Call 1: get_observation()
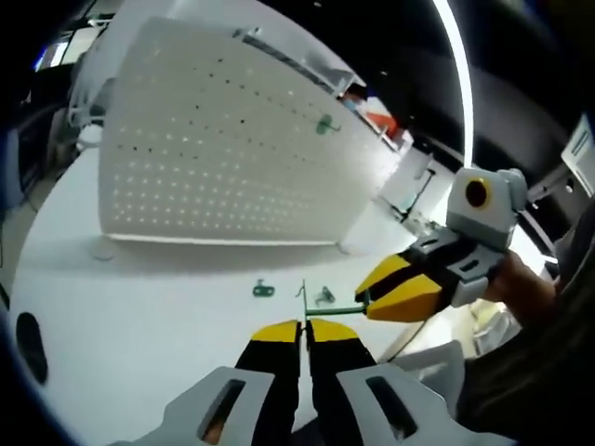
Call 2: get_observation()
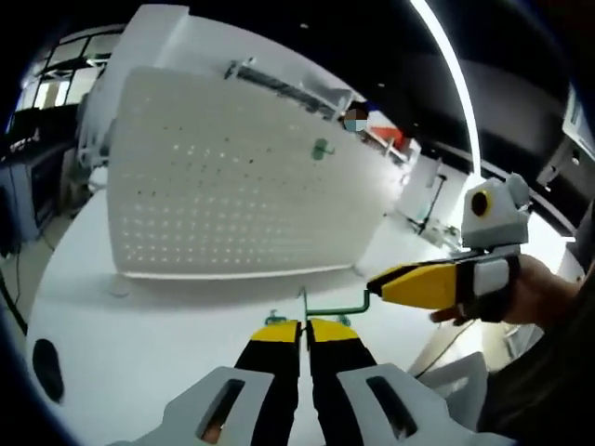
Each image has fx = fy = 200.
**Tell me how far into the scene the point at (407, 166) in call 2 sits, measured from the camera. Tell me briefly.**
Estimated at 4373 millimeters.

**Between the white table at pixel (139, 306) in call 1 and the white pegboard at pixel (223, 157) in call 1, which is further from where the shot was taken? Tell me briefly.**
Probably the white pegboard.

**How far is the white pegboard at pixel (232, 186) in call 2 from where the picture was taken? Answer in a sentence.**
The camera is 320 millimeters from the white pegboard at pixel (232, 186) in call 2.

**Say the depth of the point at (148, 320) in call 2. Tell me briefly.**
230 millimeters or so.

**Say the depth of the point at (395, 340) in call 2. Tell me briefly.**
Roughly 388 millimeters.

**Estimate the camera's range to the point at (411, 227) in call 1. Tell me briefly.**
3296 millimeters.

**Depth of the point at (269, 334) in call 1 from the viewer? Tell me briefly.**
About 84 millimeters from the camera.

